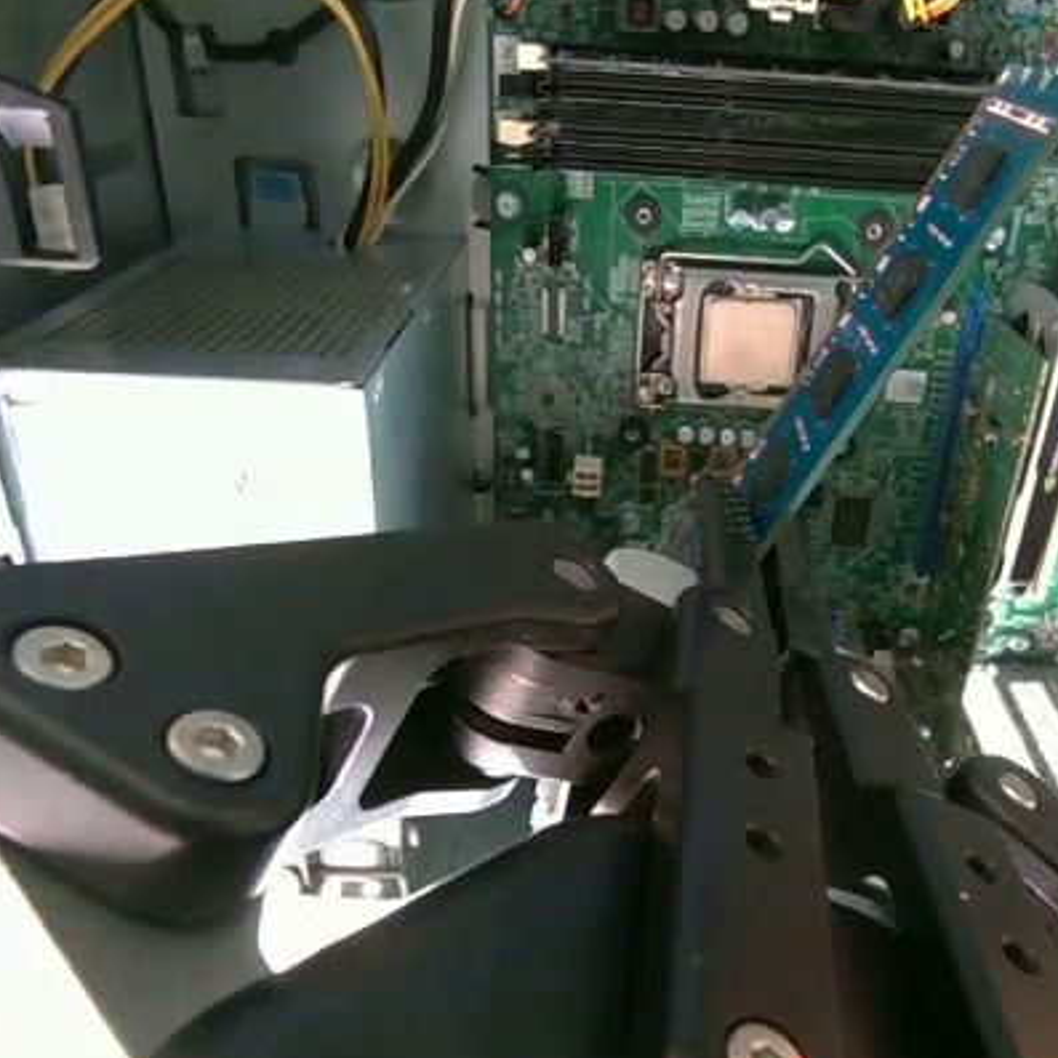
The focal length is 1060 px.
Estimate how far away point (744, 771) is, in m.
0.096
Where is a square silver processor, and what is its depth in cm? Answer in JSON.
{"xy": [728, 323], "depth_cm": 35.2}
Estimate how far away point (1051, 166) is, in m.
0.330
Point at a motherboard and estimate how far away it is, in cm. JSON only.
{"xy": [710, 155], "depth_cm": 32.6}
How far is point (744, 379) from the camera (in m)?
0.361
